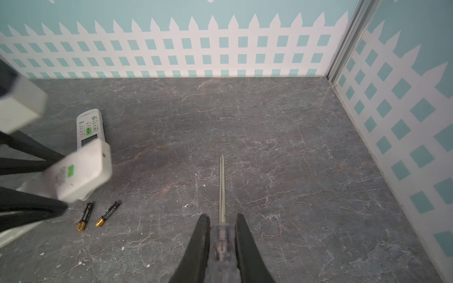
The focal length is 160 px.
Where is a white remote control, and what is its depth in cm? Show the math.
Position in the image: (90, 128)
Edges: (77, 130), (102, 127)
Size in the image = sqrt((102 - 77)**2 + (130 - 127)**2) = 25 px
Real size ~ 6.3 cm
Depth = focal length * real size / size in the image = 160 * 6.3 / 25 = 40.3 cm
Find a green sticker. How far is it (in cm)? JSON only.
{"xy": [71, 167], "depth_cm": 18.4}
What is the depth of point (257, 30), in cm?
47.2
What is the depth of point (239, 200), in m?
0.295
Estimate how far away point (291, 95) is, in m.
0.466
